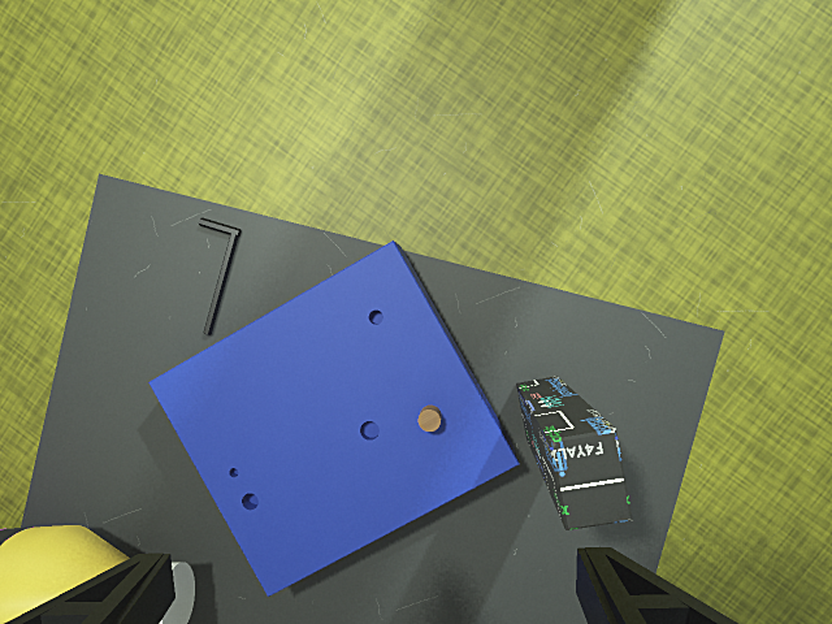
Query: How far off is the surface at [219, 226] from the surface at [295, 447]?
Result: 11.4cm
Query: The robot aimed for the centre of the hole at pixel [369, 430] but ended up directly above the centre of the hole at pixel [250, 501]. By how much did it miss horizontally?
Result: 6.4cm
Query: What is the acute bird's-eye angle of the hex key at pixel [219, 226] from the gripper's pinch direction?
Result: 72°
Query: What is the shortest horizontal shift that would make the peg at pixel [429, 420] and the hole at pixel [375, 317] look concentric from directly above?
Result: 4.9cm
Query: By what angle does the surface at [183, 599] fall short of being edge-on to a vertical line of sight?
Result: 0°
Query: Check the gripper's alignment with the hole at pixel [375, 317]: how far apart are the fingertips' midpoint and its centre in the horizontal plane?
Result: 4.1cm
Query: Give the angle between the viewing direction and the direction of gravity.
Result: 5°
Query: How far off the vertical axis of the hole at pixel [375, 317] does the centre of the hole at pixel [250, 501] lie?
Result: 10.1cm
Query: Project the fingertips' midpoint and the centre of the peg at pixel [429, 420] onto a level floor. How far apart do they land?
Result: 0.9cm
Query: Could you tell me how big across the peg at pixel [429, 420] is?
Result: 0.9cm
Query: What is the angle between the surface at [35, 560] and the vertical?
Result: 26°
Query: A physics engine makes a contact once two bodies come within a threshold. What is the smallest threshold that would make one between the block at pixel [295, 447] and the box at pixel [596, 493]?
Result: 0.7cm
